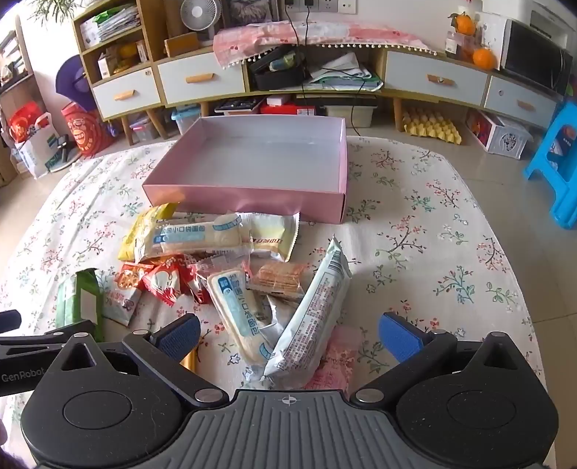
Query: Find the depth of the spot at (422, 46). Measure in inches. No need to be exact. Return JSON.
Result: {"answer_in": 31}
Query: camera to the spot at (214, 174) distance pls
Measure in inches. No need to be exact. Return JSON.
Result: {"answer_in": 15}
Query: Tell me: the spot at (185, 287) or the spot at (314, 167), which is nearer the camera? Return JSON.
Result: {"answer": "spot at (185, 287)"}
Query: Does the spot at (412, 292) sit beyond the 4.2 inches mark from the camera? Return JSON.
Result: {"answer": true}
